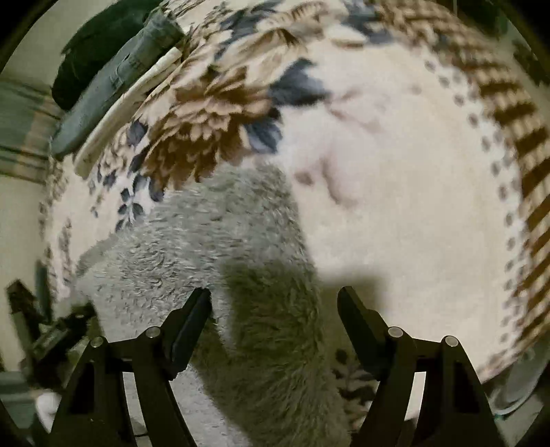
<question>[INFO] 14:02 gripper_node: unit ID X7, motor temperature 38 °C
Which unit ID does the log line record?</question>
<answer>X7</answer>
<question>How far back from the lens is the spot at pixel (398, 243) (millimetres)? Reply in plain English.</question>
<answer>It's roughly 95mm from the lens.</answer>
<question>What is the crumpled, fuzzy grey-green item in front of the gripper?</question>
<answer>A blanket or similar soft cloth</answer>
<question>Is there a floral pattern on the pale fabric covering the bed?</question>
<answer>Yes, it has flowers and leaves</answer>
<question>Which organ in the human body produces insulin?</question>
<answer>The pancreas</answer>
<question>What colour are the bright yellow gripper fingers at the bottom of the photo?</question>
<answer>They're black, not yellow</answer>
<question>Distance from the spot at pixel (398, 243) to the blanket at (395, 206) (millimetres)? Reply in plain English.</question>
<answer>About 19mm.</answer>
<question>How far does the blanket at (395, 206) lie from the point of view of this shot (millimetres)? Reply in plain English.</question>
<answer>Its depth is about 97mm.</answer>
